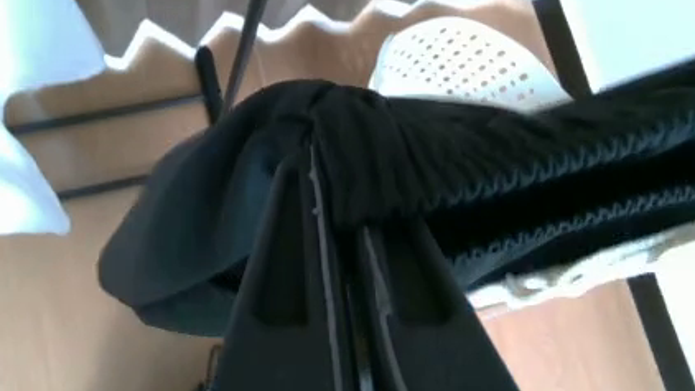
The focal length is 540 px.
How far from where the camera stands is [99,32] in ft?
3.38

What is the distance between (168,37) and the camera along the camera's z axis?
122.6cm

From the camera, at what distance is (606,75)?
144.0cm

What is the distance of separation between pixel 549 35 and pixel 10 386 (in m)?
1.60

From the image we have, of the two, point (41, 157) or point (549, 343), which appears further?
point (549, 343)

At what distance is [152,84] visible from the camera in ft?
3.98

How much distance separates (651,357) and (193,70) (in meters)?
1.38

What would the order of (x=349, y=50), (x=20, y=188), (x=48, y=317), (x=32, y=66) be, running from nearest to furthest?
(x=20, y=188), (x=32, y=66), (x=48, y=317), (x=349, y=50)

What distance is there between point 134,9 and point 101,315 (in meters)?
0.65

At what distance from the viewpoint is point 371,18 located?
143.2cm

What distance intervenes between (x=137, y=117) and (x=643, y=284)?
1.34 metres

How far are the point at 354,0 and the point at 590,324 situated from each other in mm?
1009

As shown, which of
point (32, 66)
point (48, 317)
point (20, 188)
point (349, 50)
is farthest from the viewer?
point (349, 50)

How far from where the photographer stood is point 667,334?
4.725 ft

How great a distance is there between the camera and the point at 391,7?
56.97 inches

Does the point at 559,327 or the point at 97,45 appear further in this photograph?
the point at 559,327

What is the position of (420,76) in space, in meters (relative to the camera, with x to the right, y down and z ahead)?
(0.173, -0.286, 1.315)

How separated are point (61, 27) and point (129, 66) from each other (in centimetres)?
53.2

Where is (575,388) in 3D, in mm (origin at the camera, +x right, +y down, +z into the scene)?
(561, 477, 1401)

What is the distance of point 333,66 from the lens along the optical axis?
136.8 centimetres

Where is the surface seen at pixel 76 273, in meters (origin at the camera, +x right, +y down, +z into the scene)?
(-0.575, 0.164, 1.096)

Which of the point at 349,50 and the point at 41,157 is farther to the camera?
the point at 349,50

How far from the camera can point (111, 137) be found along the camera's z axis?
1159mm
